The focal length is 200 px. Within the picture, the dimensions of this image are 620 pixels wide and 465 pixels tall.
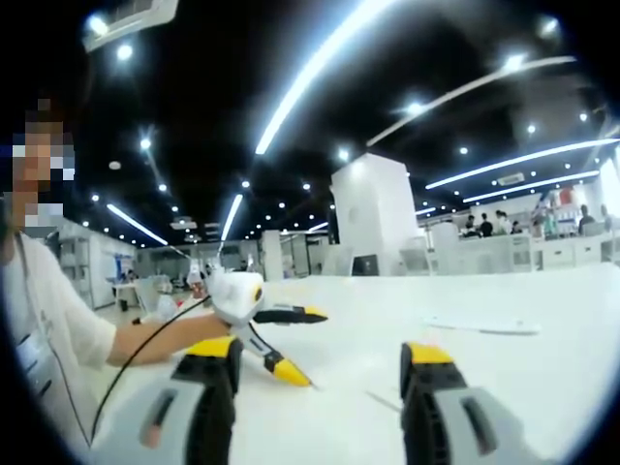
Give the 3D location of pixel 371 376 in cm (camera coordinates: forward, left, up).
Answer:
(22.3, -7.2, -17.1)

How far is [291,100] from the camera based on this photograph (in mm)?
1733

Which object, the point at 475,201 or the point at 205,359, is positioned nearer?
the point at 205,359

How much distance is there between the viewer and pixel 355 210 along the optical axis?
11.110ft

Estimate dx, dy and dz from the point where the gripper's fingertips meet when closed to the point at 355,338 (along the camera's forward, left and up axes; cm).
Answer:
(23.7, -6.3, -12.4)

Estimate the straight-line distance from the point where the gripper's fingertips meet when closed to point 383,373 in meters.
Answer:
0.17

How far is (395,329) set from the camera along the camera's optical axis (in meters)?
0.37

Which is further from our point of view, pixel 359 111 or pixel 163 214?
pixel 163 214

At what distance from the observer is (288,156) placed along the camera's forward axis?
3178mm

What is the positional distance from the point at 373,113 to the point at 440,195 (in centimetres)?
341.1

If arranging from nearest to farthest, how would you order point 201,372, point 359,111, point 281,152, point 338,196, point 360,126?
point 201,372 → point 359,111 → point 360,126 → point 281,152 → point 338,196

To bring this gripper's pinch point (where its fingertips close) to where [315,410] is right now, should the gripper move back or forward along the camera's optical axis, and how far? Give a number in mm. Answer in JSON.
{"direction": "forward", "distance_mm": 39}

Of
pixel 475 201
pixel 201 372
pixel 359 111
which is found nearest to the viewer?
pixel 201 372

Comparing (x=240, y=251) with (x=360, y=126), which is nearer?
(x=360, y=126)

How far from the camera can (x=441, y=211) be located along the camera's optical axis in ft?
15.07

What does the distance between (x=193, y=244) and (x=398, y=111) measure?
557.0 centimetres

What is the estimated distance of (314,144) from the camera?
2.94 m

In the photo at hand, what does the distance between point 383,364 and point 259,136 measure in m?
3.04

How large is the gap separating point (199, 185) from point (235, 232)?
197.0cm

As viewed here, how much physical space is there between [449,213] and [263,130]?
15.923ft

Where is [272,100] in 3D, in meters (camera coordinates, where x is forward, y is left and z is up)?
(1.905, 0.526, 1.744)

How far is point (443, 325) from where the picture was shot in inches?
12.95

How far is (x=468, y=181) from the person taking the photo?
4093mm

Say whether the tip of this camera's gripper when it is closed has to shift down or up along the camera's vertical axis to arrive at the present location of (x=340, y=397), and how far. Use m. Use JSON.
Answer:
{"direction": "down", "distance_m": 0.119}

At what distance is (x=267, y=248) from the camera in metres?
5.29

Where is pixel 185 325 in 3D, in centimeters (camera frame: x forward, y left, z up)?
(27.4, 22.3, -13.4)

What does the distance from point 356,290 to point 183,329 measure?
76.0 centimetres
